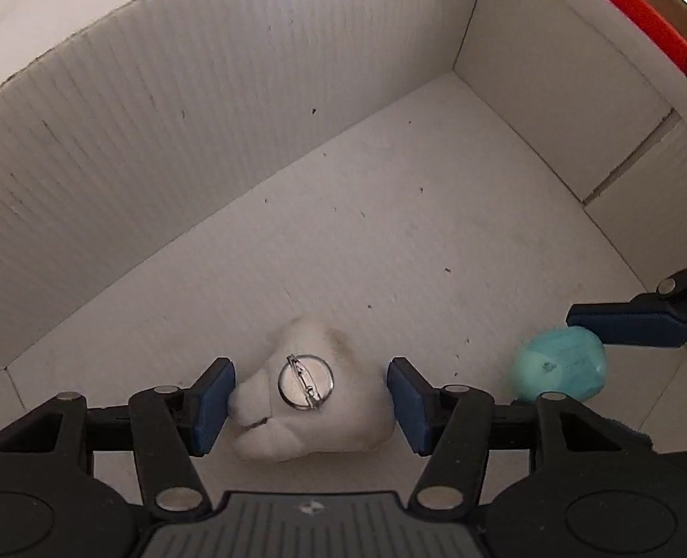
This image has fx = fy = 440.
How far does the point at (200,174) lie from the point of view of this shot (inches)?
About 6.2in from the camera.
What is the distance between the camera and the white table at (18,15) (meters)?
About 0.229m from the camera.
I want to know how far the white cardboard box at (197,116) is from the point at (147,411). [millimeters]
I'd say 93mm.
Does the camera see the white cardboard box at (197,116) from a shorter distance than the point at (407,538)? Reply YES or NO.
NO
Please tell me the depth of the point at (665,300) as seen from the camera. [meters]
I'd say 0.120m.
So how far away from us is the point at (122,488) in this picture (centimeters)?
About 14.7cm from the camera.
